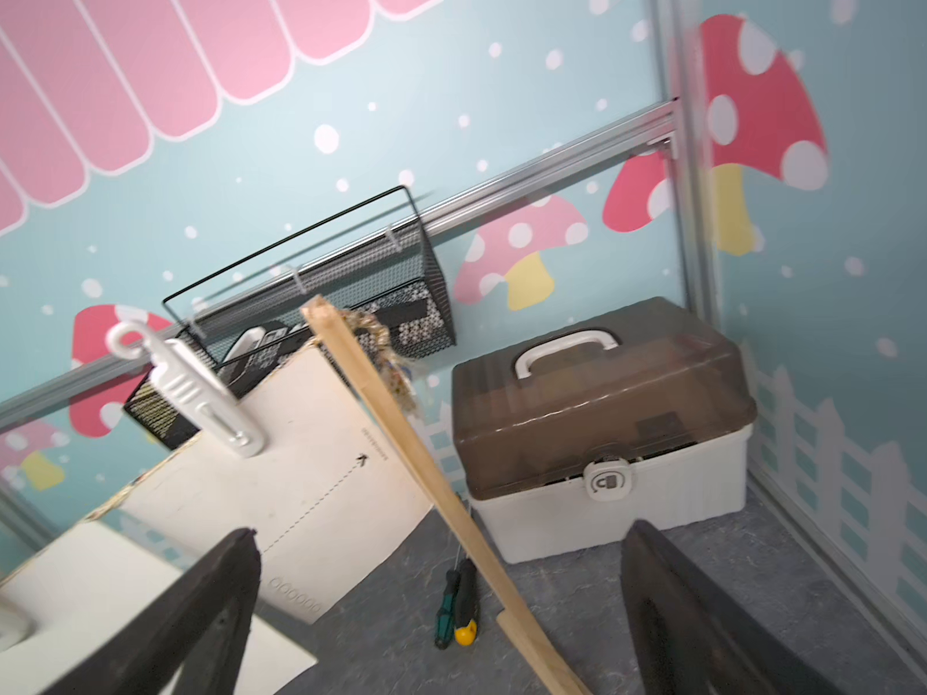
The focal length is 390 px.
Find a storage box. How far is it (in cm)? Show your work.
Position in the image: (603, 416)
Endpoints: (465, 470), (747, 389)
Size in the image = sqrt((747 - 465)^2 + (470 - 389)^2) = 293 px
True size ≈ 31.9 cm
Distance = focal length * true size / size in the image = 390 * 31.9 / 293 = 42.5 cm
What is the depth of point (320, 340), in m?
0.20
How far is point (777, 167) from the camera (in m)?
0.35
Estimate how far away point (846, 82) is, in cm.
26.4
